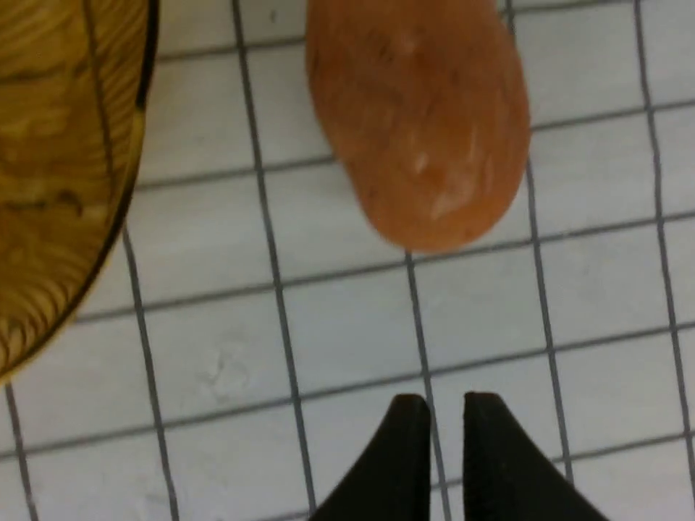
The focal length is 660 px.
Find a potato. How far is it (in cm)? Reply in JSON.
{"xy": [414, 66], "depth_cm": 18.0}
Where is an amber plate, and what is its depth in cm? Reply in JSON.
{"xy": [51, 56], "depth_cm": 22.0}
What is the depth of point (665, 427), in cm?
25.4
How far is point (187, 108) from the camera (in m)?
0.228
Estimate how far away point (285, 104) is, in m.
0.232
